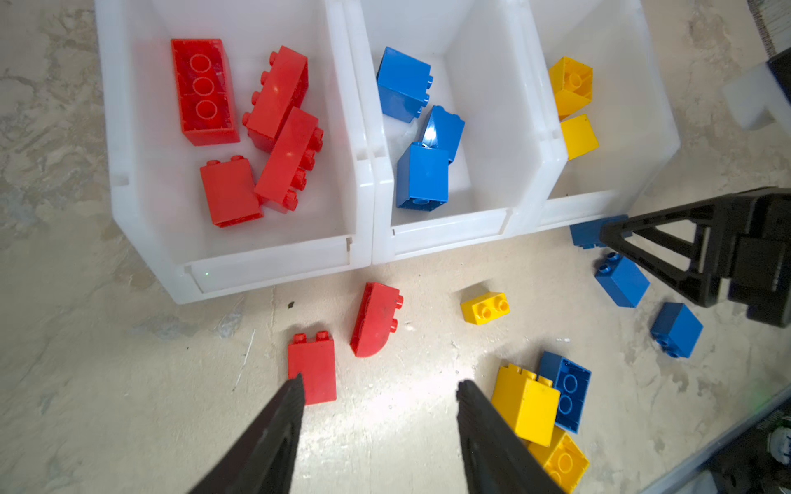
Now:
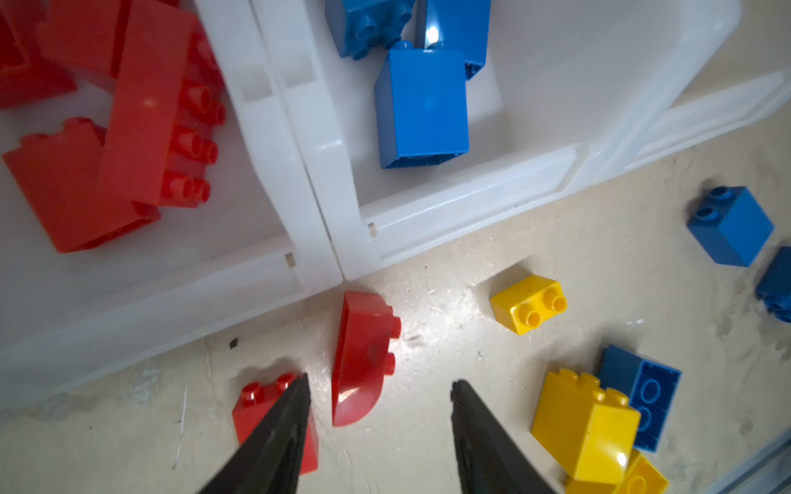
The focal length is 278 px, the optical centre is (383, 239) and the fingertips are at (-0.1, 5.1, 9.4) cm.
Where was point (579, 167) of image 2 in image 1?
[508, 221]
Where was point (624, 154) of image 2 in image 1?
[531, 218]
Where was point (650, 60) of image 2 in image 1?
[530, 172]
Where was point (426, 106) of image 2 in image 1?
[426, 174]
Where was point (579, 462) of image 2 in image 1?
[517, 422]
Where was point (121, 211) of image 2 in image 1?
[251, 207]
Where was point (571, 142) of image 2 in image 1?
[503, 207]
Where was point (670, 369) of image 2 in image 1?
[582, 369]
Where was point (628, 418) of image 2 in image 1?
[551, 394]
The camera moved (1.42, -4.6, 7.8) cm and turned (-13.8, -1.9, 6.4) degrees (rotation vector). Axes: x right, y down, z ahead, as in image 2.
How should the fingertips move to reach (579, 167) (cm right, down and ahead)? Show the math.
Match in image 1: (508, 221)
Lens distortion: small
Corrected for the turn = (508, 221) rotated by (13.8, 1.9, -6.4) degrees = (519, 135)
Shift in x = 519 - 579 = -60 px
Pixels from centre = 519 - 383 = 136 px
Depth = (focal length · move right - pixels from centre · move ahead) / shift = (278 · 1.42 - 136 · 7.8) / (-60) = (394.76 - 1060.8) / (-60) = -666.04 / (-60) = 11.1 cm
Right of the camera ≈ 7.9 cm
Down from the camera ≈ -2.7 cm
Offset = (right, down, depth) - fingertips = (7.9, -2.7, 11.1) - (-0.1, 5.1, 9.4) = (8.0, -7.8, 1.7) cm
If I closed now, would that point be between the fingertips? no
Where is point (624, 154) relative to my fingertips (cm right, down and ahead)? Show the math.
Match in image 1: (531, 218)
Lens distortion: small
Corrected for the turn = (531, 218) rotated by (13.8, 1.9, -6.4) degrees = (545, 128)
Shift in x = 545 - 624 = -79 px
Pixels from centre = 545 - 383 = 162 px
Depth = (focal length · move right - pixels from centre · move ahead) / shift = (278 · 1.42 - 162 · 7.8) / (-79) = (394.76 - 1263.6) / (-79) = -868.84 / (-79) = 11.0 cm
Right of the camera ≈ 9.6 cm
Down from the camera ≈ -3.1 cm
Offset = (right, down, depth) - fingertips = (9.6, -3.1, 11.0) - (-0.1, 5.1, 9.4) = (9.7, -8.2, 1.6) cm
If I closed now, would that point be between the fingertips? no
